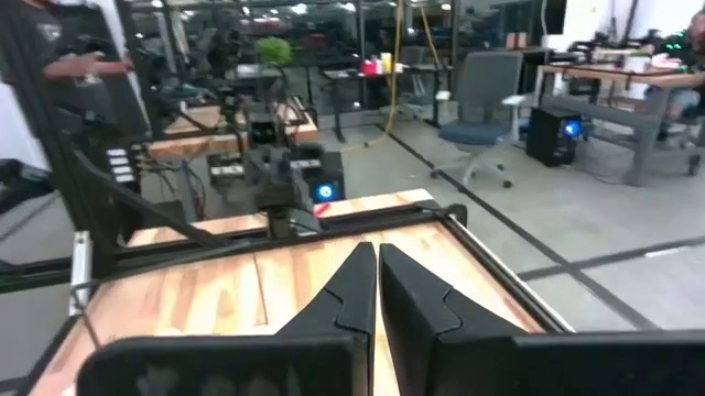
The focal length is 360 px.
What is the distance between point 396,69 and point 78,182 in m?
4.688

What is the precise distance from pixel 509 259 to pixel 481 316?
242.0 cm

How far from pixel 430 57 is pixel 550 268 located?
12.008ft

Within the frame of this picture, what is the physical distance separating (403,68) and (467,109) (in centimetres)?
184.3

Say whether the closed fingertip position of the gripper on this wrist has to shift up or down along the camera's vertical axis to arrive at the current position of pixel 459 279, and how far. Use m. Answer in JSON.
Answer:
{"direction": "down", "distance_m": 0.134}

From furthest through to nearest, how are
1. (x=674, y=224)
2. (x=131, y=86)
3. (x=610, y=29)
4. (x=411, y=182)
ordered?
1. (x=610, y=29)
2. (x=411, y=182)
3. (x=674, y=224)
4. (x=131, y=86)

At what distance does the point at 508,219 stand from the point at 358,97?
311.5cm

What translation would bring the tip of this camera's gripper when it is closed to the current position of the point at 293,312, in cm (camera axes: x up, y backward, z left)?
(-17.6, -49.2, 10.7)

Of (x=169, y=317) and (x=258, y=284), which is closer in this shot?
(x=169, y=317)

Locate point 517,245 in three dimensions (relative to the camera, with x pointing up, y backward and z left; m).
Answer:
(-0.326, -2.375, -1.102)

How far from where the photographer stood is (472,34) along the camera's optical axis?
464.7 cm

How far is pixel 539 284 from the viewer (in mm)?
2006

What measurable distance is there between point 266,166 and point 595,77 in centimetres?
364.2

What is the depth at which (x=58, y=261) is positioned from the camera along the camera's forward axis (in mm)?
758

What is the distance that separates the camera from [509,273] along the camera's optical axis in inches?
25.31

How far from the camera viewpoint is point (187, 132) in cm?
183.3

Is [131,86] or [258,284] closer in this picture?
[258,284]

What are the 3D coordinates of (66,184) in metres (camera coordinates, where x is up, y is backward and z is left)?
(0.022, -0.638, 0.511)

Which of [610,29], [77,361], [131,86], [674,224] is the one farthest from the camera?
[610,29]

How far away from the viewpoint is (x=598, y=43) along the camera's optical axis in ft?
11.571

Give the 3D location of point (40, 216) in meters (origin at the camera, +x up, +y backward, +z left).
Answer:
(-0.165, -3.005, 2.627)

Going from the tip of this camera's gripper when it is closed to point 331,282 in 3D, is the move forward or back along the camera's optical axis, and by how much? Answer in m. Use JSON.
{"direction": "back", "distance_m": 0.030}

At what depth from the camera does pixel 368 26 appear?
15.680ft

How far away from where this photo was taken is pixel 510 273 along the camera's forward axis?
0.642 metres

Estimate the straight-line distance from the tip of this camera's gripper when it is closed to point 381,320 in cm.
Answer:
46.1

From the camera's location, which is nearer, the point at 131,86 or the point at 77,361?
the point at 77,361

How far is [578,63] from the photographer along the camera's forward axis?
139.68 inches
